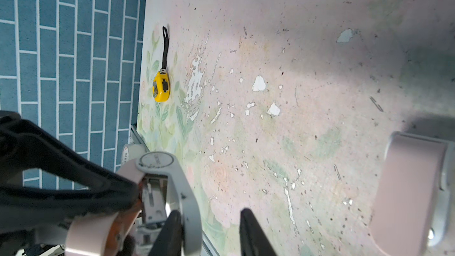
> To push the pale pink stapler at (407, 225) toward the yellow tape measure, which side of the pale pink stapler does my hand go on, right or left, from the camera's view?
right
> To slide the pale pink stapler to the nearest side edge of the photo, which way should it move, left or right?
right
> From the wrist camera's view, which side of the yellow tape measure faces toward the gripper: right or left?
right
